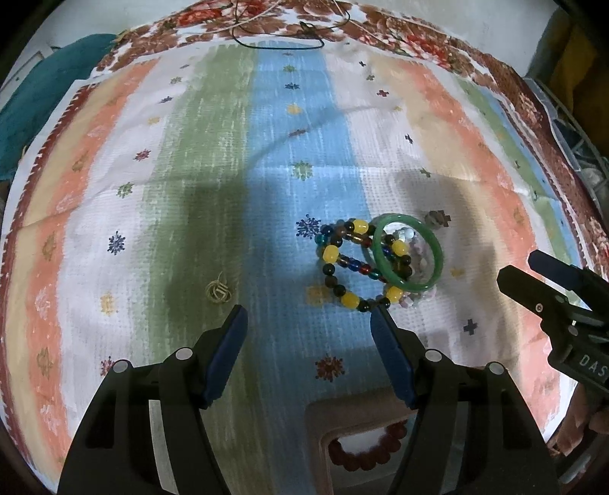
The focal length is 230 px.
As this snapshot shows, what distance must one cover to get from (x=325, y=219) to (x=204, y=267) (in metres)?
0.111

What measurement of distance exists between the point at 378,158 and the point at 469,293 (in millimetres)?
174

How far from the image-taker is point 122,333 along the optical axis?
0.139 meters

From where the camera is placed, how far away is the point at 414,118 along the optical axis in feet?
0.929

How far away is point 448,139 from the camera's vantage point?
28.0cm

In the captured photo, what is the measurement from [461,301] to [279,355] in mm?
175

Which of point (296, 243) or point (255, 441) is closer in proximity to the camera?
point (255, 441)

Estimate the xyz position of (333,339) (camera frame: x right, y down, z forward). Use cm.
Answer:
(1.9, 6.7, 16.9)

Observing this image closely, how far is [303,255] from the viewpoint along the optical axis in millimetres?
191

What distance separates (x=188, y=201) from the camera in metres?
0.193

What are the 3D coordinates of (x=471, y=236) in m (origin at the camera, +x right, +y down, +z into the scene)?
(0.183, -0.017, 0.218)

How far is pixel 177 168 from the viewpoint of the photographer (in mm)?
205

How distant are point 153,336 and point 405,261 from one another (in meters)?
0.216

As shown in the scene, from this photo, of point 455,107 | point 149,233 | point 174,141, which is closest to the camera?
point 149,233

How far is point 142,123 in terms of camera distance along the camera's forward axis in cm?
22.4

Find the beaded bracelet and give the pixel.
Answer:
[342, 262]

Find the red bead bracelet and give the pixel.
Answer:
(370, 454)

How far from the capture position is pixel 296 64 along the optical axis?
0.994ft

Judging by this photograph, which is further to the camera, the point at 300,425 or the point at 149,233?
the point at 149,233
